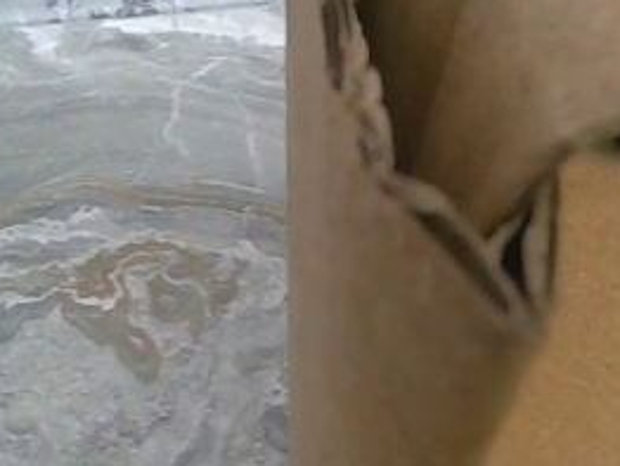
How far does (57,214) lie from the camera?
293 millimetres

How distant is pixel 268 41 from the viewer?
1.162ft

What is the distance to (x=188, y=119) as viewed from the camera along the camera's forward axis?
324 millimetres

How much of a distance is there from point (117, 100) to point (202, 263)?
3.14 inches

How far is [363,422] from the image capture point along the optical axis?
0.055 meters

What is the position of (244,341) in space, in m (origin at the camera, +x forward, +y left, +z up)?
(0.266, 0.019, -0.031)

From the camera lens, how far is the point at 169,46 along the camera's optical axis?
0.350 m

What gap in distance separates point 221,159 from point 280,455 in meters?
0.111

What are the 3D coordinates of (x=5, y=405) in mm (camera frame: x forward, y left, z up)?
(247, 82, -46)

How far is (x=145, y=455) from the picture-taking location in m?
0.241

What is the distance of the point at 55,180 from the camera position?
30.2cm

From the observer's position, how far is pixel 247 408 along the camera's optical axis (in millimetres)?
251

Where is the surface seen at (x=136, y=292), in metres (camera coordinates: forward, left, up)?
(0.275, 0.051, -0.018)

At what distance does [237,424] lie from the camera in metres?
0.248
